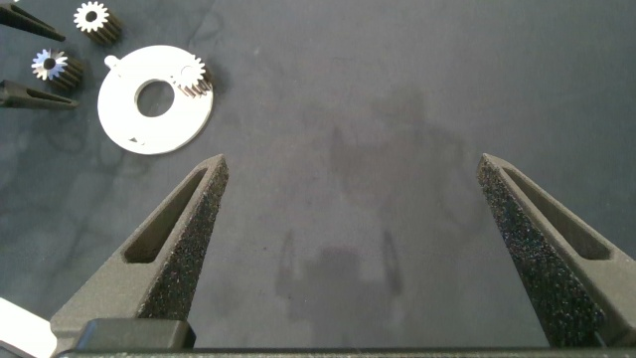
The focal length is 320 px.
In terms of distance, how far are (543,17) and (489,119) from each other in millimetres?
158

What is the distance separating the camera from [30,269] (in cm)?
36.1

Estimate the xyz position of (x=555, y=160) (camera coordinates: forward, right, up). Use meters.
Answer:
(0.363, 0.264, 0.022)

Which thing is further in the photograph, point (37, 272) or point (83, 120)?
point (83, 120)

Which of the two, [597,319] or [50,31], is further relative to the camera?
[50,31]

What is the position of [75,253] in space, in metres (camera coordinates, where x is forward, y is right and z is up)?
(0.363, -0.281, -0.083)

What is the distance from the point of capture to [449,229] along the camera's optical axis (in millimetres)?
353

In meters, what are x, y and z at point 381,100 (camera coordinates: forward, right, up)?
(0.386, 0.070, 0.094)

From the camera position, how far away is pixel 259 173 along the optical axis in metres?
0.374

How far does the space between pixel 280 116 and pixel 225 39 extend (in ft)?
0.429

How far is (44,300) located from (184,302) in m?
0.392

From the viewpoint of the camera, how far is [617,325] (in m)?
0.065

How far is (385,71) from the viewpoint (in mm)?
393

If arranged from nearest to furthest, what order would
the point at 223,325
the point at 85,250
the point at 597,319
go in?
the point at 597,319 < the point at 223,325 < the point at 85,250

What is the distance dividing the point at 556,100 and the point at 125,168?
0.517m

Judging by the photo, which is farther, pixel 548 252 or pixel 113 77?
pixel 113 77

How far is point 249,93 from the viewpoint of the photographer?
39.4cm

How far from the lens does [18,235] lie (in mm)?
370

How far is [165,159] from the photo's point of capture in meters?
0.382

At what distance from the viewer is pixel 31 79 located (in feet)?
1.346

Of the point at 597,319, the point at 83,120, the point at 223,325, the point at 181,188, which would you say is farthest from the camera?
the point at 83,120

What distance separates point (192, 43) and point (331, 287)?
347mm

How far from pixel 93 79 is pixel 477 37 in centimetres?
48.6
